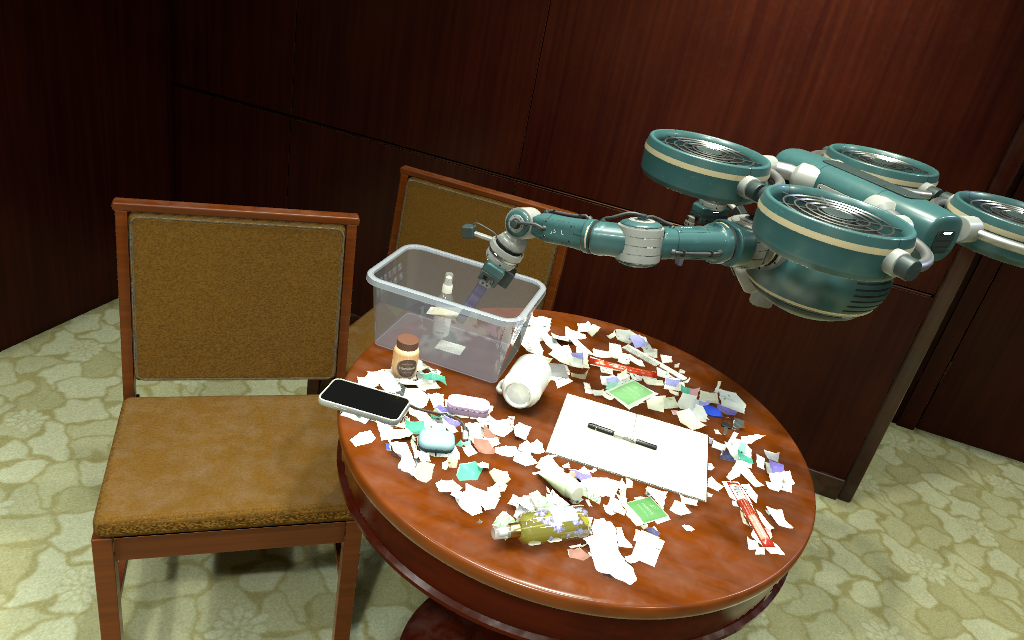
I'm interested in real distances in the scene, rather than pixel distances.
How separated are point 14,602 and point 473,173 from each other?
5.861ft

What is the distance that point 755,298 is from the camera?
1.632m

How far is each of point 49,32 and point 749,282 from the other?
225.0 cm

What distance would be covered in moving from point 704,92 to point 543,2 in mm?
575

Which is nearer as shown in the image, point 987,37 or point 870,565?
point 987,37

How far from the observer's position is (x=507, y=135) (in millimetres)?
2527

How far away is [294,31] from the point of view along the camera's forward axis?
263.3cm

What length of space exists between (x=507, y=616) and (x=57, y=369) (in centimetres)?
208.7

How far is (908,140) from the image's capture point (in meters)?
2.145

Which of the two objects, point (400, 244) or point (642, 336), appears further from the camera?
point (400, 244)

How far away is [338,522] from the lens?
1.543m

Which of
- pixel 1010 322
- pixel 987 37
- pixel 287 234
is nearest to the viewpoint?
pixel 287 234

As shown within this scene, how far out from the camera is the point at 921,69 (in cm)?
206.8

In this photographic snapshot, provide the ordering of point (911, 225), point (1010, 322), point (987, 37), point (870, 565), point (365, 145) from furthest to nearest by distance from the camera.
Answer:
point (1010, 322), point (365, 145), point (870, 565), point (987, 37), point (911, 225)

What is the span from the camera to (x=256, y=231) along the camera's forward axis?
1636mm

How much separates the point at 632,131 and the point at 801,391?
3.442ft

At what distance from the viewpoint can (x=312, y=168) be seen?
281.7cm

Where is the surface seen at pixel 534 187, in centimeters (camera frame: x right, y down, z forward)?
(7.8, -45.6, 256.0)

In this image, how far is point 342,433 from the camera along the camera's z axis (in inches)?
49.31

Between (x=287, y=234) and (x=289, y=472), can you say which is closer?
(x=289, y=472)

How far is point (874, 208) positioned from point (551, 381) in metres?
0.672

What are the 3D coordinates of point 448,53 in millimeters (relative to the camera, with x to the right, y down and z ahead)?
(-212, -891, 2484)

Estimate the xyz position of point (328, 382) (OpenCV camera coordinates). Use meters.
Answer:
(-0.496, 0.169, 2.007)
